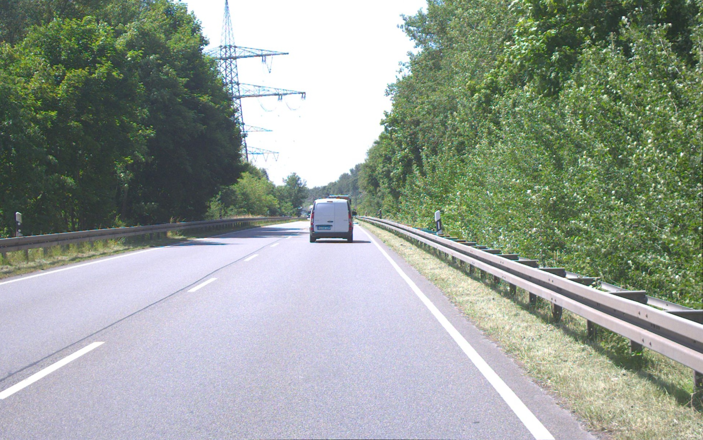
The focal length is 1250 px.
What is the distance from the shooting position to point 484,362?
1188 centimetres

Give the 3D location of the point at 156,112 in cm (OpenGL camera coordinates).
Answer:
(-926, 493, -6041)

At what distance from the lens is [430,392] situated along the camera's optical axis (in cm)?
1009

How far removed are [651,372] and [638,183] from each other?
26.0ft

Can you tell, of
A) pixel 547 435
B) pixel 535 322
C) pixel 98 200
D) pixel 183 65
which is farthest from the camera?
pixel 183 65

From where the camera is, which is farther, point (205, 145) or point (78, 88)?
point (205, 145)

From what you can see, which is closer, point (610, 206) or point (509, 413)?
point (509, 413)

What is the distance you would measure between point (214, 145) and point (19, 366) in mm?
56720

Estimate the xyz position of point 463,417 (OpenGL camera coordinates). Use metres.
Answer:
(0.81, -1.42, -8.89)

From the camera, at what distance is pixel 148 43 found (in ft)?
200

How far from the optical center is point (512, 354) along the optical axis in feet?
41.0

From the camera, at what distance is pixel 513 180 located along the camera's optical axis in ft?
103

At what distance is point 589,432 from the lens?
8.29m

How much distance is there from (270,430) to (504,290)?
447 inches

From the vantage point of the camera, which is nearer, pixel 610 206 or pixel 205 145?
pixel 610 206

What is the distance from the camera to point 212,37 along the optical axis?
7324cm

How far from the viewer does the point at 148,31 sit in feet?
199

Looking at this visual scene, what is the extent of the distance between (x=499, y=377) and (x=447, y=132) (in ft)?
181

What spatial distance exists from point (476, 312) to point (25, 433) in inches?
361

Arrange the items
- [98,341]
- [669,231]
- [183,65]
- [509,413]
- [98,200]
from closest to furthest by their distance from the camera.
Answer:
1. [509,413]
2. [98,341]
3. [669,231]
4. [98,200]
5. [183,65]

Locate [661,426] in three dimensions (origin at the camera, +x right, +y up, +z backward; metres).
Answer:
(2.02, -1.35, -8.09)

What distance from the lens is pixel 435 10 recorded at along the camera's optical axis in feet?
239

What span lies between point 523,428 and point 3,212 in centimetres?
3645
